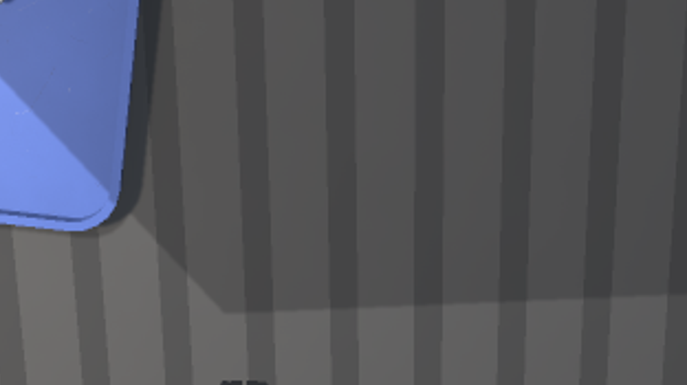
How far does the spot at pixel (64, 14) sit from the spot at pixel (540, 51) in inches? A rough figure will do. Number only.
10
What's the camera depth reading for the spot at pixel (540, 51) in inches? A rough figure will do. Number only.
18
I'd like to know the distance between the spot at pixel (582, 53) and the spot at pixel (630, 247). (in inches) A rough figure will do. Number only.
4
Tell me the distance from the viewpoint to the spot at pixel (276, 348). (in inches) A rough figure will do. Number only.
19
